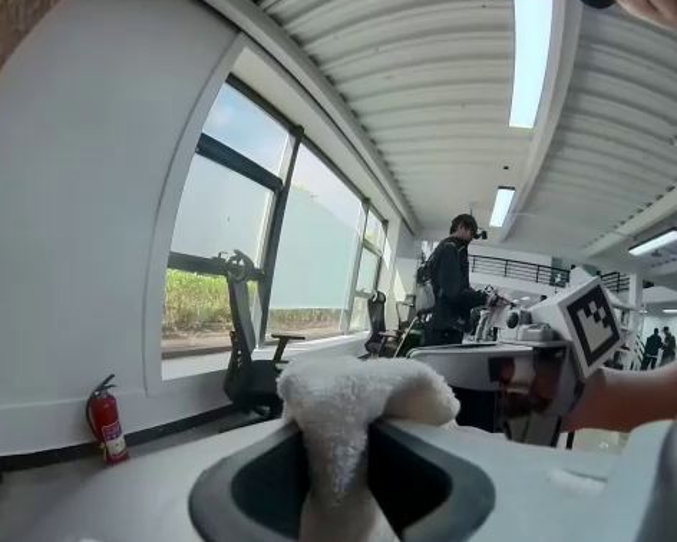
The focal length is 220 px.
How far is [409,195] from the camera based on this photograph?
3.646m

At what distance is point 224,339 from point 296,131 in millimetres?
2066

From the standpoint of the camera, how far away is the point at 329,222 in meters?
2.702

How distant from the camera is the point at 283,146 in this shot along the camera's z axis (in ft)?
6.492

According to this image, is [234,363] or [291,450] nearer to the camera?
[291,450]

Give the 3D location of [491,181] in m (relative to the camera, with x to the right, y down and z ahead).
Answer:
(2.039, -1.282, 2.570)

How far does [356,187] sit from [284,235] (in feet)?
5.085

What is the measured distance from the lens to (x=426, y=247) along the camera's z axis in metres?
4.545

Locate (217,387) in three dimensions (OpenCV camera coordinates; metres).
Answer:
(-0.812, 0.750, 1.179)

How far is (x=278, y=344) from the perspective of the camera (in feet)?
4.731

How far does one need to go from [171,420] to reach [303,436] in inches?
59.20

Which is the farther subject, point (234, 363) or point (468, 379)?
point (234, 363)

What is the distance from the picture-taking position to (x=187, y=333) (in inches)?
53.71

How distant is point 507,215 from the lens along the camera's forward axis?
9.537 feet

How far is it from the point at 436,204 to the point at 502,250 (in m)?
1.765

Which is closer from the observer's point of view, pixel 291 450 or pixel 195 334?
pixel 291 450

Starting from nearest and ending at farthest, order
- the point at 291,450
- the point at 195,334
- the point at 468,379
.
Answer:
the point at 291,450, the point at 468,379, the point at 195,334

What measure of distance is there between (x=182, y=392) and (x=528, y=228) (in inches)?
203.15

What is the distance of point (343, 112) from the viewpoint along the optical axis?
1.959 meters

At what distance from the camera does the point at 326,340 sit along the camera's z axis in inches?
102.02

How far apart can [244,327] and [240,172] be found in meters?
1.262

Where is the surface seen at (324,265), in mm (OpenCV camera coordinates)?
(-170, -65, 2717)

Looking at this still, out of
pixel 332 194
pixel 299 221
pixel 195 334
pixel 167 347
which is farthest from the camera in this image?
pixel 332 194
